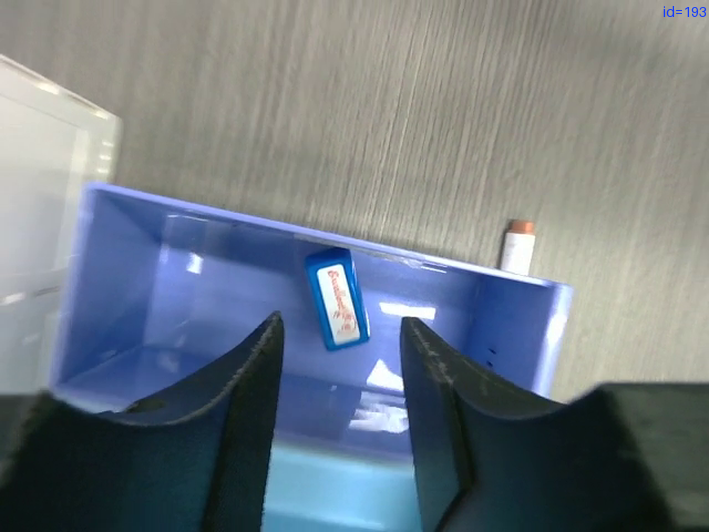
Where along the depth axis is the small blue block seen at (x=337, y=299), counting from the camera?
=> I'd say 16.5 cm.
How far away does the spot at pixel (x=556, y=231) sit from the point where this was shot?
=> 22.3 cm.
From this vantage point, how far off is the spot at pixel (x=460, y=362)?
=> It's roughly 10.0 cm from the lens.
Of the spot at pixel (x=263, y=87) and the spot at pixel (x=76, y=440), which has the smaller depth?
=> The spot at pixel (x=76, y=440) is nearer the lens.
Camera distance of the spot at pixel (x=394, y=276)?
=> 22.0 cm or so.
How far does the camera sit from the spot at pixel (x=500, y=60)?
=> 21.6 cm from the camera.
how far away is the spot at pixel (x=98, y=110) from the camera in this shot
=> It's about 19.1 cm away.
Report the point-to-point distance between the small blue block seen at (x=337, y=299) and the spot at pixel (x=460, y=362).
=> Estimated: 7.2 cm.
